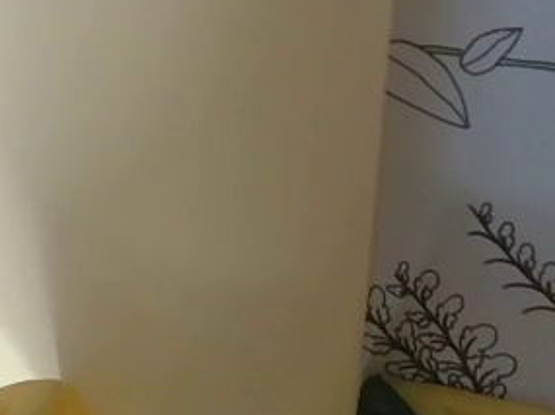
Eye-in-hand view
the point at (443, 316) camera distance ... 8.7 centimetres
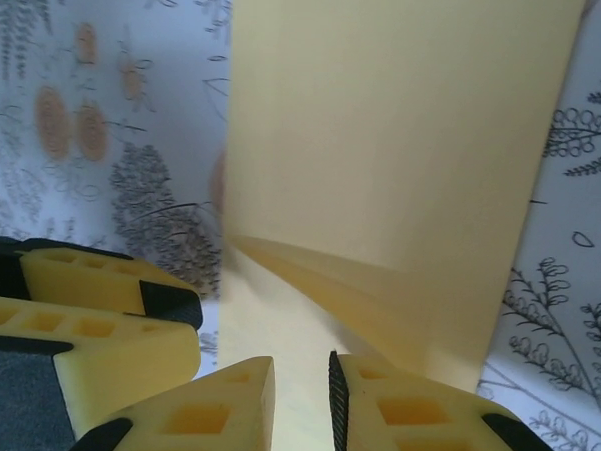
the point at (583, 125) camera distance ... 7.9 centimetres
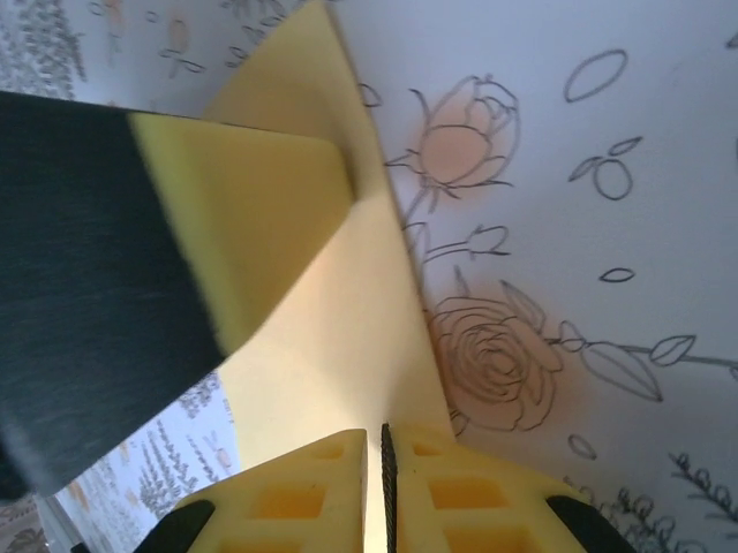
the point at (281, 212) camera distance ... 7.1 centimetres
